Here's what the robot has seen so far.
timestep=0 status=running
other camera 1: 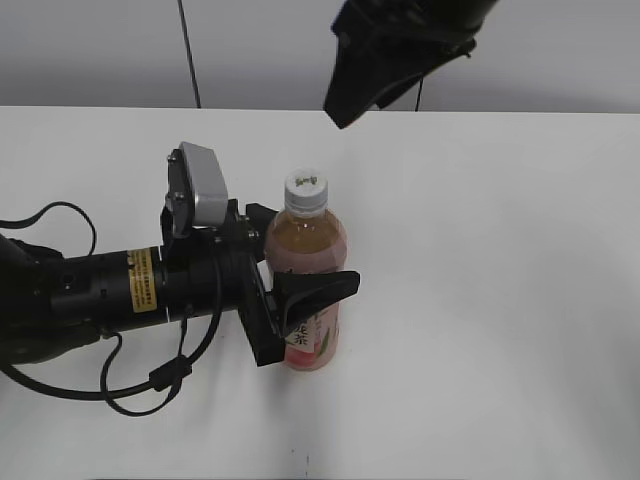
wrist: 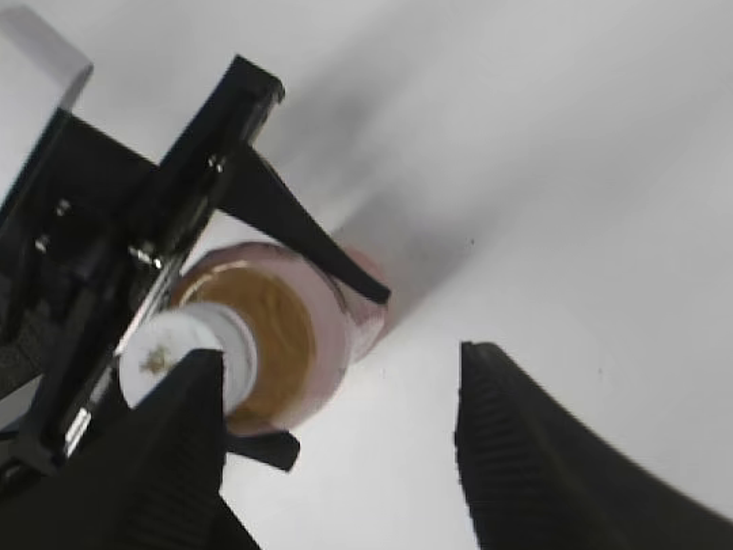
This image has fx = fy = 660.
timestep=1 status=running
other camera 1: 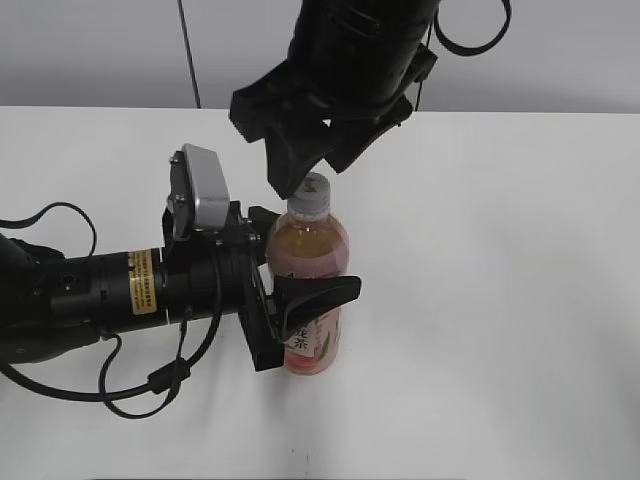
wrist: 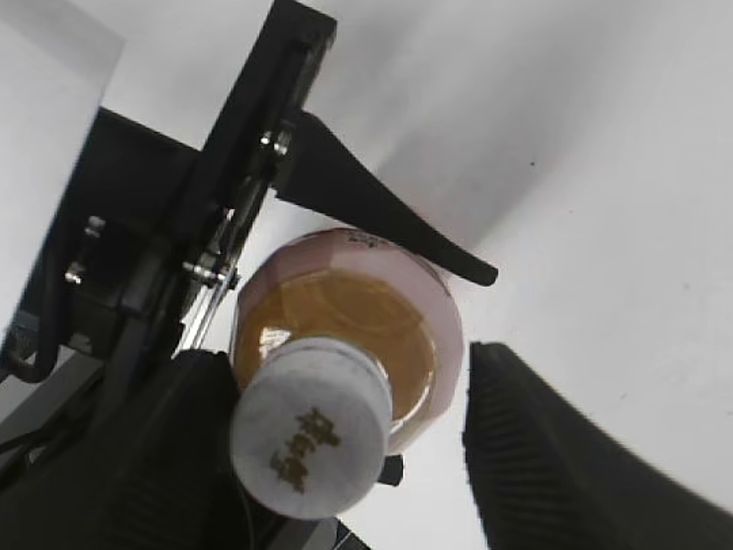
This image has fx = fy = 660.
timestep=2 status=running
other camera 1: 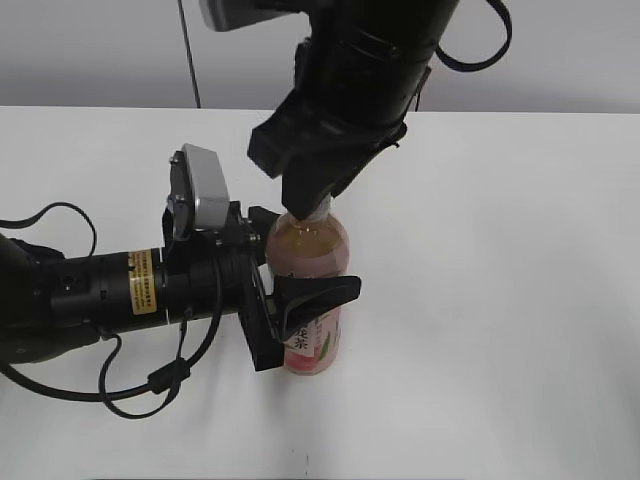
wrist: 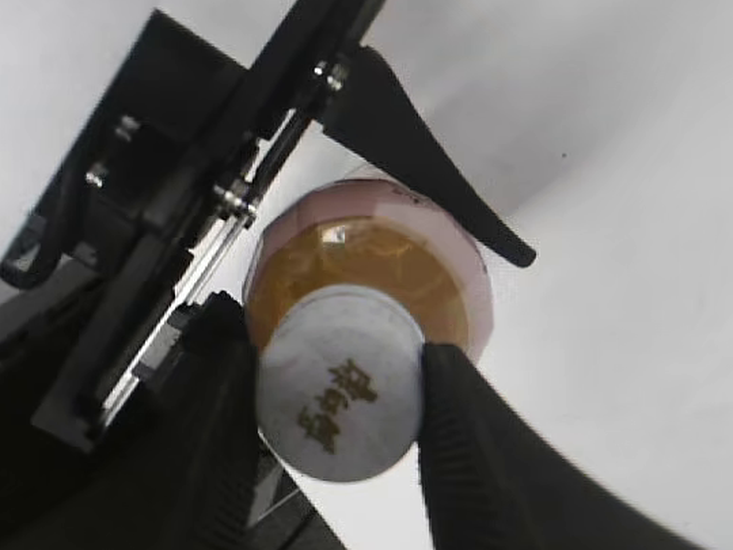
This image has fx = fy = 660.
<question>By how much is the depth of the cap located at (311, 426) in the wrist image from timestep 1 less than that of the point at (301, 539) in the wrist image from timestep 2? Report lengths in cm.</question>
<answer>94.7 cm</answer>
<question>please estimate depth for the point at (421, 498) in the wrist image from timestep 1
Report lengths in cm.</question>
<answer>36.0 cm</answer>
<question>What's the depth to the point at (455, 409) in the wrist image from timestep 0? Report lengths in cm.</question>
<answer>37.1 cm</answer>
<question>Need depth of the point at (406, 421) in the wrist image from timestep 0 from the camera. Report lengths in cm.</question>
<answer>37.6 cm</answer>
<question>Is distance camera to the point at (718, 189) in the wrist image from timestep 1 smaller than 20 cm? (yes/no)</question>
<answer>no</answer>
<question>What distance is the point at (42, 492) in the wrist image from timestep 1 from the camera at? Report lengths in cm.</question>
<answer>7.5 cm</answer>
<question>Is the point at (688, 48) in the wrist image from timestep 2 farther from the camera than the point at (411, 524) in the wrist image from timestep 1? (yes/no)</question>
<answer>no</answer>
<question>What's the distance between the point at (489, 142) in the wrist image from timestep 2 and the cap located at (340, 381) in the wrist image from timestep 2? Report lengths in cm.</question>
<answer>22.7 cm</answer>
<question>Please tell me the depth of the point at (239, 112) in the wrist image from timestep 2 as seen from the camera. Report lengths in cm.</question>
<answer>15.5 cm</answer>
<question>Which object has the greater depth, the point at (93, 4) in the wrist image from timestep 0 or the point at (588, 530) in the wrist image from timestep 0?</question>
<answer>the point at (93, 4) in the wrist image from timestep 0</answer>
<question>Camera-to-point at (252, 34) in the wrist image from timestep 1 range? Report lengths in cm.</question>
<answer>32.5 cm</answer>
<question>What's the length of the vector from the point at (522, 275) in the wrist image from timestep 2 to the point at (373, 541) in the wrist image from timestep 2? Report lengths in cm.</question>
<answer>16.2 cm</answer>
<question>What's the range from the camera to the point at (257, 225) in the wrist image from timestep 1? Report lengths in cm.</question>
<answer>34.5 cm</answer>
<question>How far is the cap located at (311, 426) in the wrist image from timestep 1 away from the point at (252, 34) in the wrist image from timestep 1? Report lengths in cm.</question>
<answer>25.4 cm</answer>
